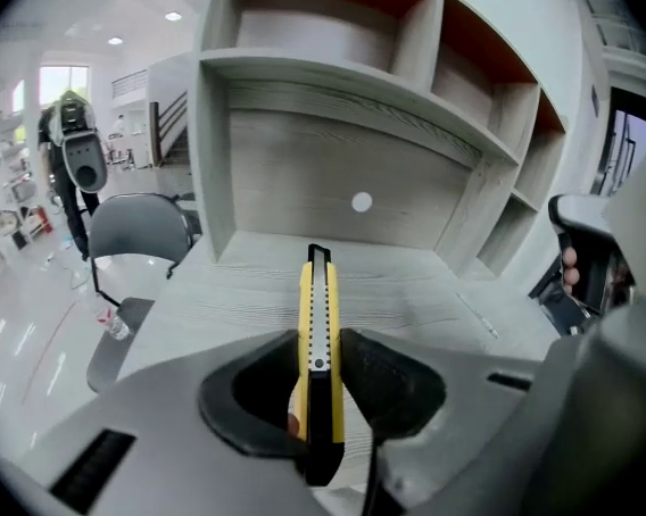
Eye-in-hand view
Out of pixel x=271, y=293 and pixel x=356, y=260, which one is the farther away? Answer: Pixel x=356, y=260
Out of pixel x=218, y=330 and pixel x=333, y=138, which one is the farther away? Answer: Pixel x=333, y=138
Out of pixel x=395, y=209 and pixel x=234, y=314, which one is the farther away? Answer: Pixel x=395, y=209
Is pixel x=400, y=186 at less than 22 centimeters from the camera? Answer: No
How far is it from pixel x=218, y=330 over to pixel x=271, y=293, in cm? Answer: 10.1 centimeters
